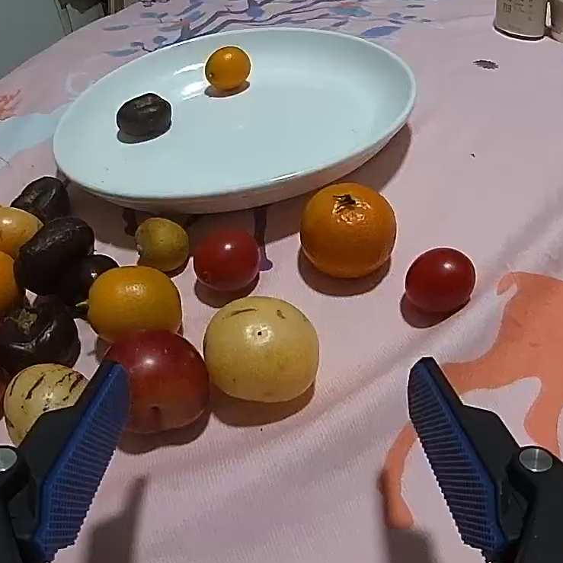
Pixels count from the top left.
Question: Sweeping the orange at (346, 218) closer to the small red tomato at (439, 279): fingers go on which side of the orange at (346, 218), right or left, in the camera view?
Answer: left

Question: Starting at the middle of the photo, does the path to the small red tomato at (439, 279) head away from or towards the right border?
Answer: towards

